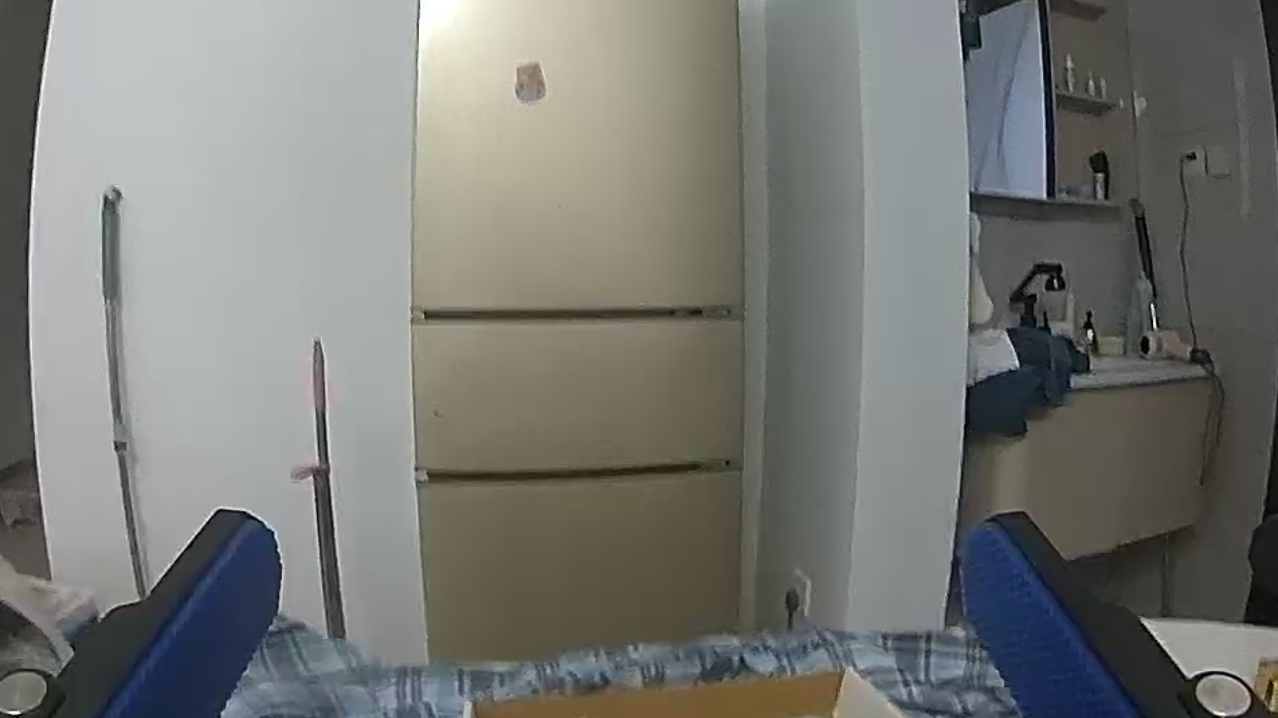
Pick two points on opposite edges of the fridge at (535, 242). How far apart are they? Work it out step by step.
Real size ≈ 51.3 cm
Edges: (412, 242), (741, 242)
Size in pixels = 741 - 412 = 329 px
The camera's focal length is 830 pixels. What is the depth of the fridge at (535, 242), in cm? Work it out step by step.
Depth = focal length * real size / size in pixels = 830 * 51.3 / 329 = 129.4 cm
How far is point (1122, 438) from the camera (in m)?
1.548
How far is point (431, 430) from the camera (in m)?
1.214
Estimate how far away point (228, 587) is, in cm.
9.2
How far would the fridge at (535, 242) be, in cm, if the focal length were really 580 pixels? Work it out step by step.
Depth = focal length * real size / size in pixels = 580 * 51.3 / 329 = 90.4 cm
